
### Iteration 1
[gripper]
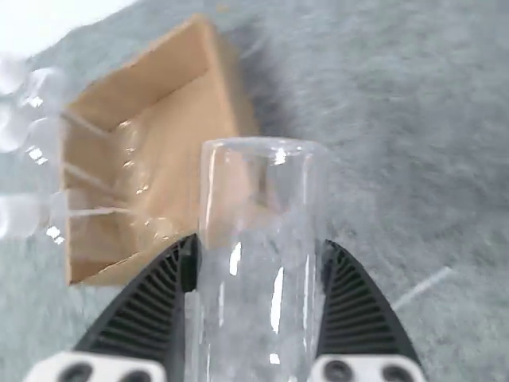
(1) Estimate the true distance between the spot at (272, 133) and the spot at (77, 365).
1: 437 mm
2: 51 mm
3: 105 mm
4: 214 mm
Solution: 4: 214 mm
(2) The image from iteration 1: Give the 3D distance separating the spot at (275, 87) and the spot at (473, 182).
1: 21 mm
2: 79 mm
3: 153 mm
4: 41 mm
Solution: 3: 153 mm
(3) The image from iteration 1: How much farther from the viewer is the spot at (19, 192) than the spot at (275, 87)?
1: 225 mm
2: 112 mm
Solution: 2: 112 mm

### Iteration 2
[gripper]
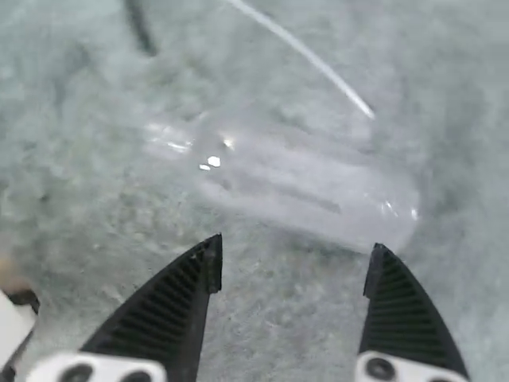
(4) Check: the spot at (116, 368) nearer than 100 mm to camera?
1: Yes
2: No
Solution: 1: Yes
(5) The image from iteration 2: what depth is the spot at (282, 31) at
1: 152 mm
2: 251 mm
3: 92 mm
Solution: 1: 152 mm
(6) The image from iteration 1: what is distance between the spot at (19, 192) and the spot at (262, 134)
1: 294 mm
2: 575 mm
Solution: 1: 294 mm

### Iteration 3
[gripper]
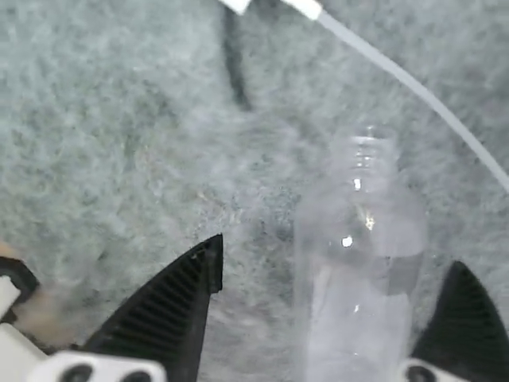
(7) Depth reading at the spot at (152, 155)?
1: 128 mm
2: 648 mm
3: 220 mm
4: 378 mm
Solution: 1: 128 mm
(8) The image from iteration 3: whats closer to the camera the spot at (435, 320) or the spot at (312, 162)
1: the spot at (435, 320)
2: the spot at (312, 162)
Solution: 1: the spot at (435, 320)
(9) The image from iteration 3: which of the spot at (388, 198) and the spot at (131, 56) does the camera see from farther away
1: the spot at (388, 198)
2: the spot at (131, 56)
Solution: 1: the spot at (388, 198)
